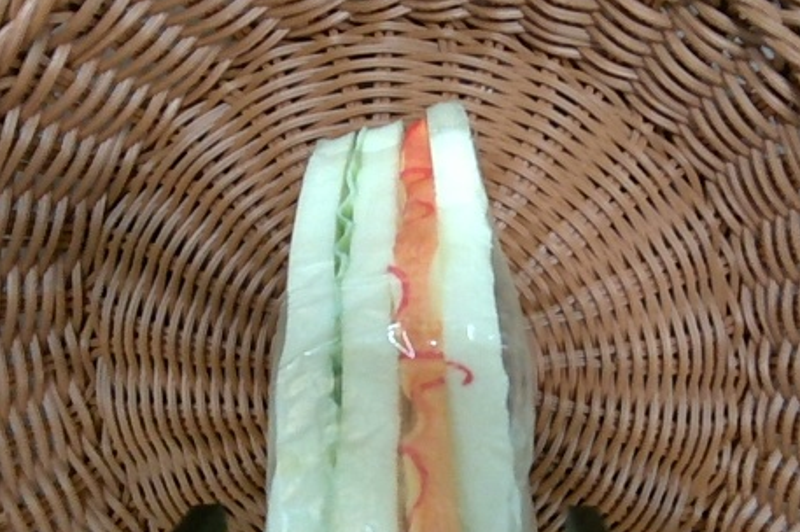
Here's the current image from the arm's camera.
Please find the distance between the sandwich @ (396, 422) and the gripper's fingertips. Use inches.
The sandwich @ (396, 422) is located 1.7 in from the end effector's fingertips.
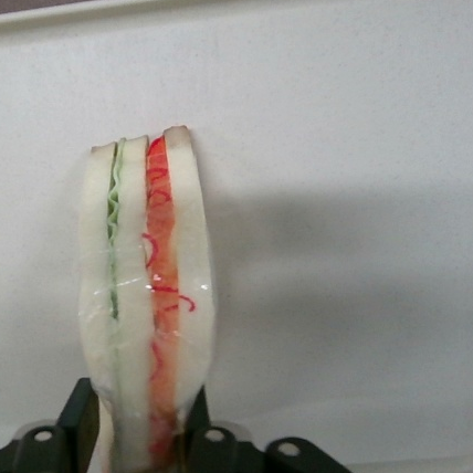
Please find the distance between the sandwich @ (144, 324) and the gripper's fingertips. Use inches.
The sandwich @ (144, 324) is located 1.8 in from the end effector's fingertips.
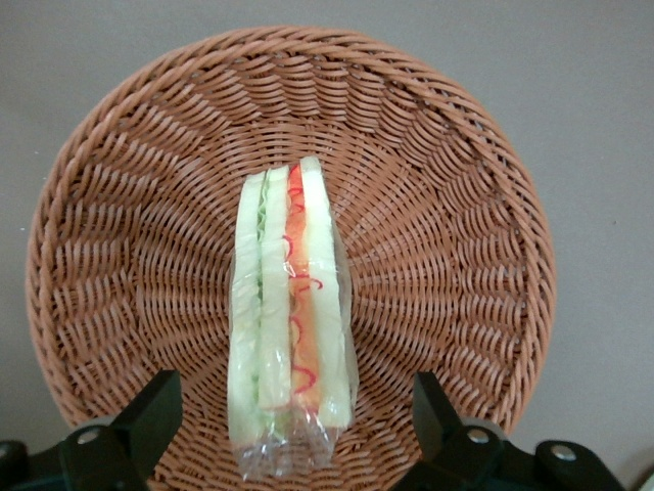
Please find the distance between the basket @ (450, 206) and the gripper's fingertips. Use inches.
The basket @ (450, 206) is located 5.9 in from the end effector's fingertips.
